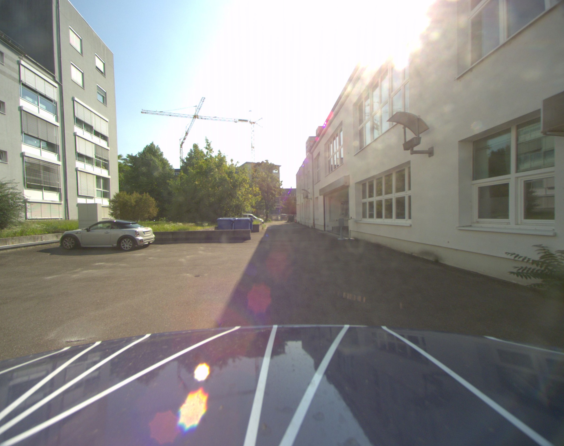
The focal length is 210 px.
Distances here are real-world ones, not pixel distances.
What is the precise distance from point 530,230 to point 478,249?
868 mm

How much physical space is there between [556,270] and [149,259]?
10.7m

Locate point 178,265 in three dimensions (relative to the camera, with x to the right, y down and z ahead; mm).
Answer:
(-3540, 1462, 7141)

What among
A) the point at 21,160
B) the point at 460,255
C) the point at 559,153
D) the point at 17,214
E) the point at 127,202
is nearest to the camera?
the point at 559,153

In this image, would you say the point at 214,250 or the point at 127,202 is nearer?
the point at 214,250

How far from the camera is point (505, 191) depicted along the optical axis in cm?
459

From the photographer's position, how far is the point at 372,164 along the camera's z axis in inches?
375

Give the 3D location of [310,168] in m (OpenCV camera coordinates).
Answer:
(3.23, -6.28, 24.39)

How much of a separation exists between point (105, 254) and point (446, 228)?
41.8 feet

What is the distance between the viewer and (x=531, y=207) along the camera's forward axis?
4.17 metres

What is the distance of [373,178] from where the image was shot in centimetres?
968

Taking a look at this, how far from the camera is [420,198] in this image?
656cm

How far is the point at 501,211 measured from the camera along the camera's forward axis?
4.71 metres

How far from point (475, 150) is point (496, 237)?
213 centimetres

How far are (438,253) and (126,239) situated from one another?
38.1ft

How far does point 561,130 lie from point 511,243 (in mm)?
2027

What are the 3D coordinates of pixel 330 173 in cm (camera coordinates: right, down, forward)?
(413, -425, 1831)

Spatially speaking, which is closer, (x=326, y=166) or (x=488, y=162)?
(x=488, y=162)

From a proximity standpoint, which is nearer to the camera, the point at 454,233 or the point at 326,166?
the point at 454,233

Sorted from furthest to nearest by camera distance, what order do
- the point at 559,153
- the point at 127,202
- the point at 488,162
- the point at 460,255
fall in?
the point at 127,202
the point at 488,162
the point at 460,255
the point at 559,153

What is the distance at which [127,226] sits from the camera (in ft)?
31.9

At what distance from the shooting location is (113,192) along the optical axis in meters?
23.0

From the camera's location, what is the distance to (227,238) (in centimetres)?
1184
